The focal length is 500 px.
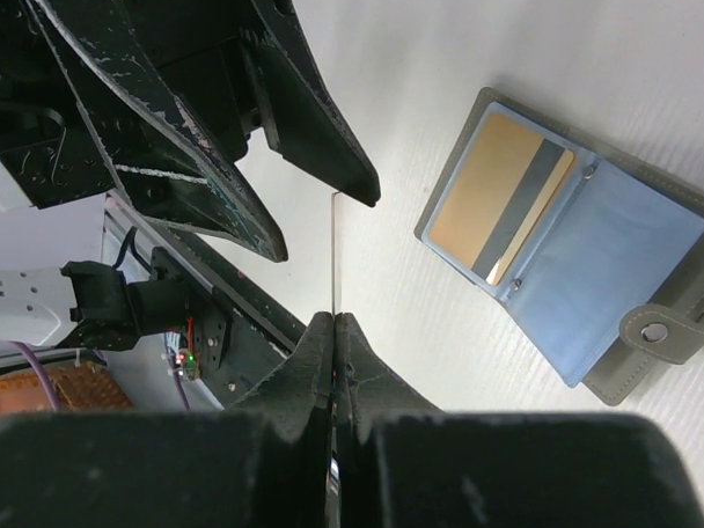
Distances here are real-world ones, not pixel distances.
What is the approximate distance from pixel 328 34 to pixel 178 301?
1.092 feet

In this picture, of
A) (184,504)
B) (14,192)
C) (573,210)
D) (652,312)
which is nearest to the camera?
(184,504)

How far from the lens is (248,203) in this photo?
0.160m

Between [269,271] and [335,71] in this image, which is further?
[269,271]

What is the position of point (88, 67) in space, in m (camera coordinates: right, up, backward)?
(-0.092, 0.068, -0.170)

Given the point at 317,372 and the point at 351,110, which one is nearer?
the point at 317,372

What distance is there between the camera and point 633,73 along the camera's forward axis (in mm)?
242

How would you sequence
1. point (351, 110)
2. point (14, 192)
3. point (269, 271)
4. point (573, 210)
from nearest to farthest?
1. point (573, 210)
2. point (14, 192)
3. point (351, 110)
4. point (269, 271)

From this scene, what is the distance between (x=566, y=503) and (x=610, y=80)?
26.8cm

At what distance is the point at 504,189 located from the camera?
0.282 meters

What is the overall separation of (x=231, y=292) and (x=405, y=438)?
507 millimetres

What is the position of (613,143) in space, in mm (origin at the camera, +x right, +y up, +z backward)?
(129, 60, -251)

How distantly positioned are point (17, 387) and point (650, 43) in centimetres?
87.6

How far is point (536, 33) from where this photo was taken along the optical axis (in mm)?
274

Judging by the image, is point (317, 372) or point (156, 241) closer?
point (317, 372)

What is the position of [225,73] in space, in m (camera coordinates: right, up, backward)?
(-0.052, 0.078, -0.204)

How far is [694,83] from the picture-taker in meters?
0.225

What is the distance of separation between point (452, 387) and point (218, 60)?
0.242 metres

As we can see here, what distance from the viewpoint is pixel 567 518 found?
3.0 cm

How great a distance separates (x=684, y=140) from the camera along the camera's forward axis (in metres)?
0.229

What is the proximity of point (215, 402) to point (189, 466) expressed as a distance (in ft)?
1.834

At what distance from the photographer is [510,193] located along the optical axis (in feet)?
0.918

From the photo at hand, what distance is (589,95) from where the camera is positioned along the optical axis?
25.7 centimetres
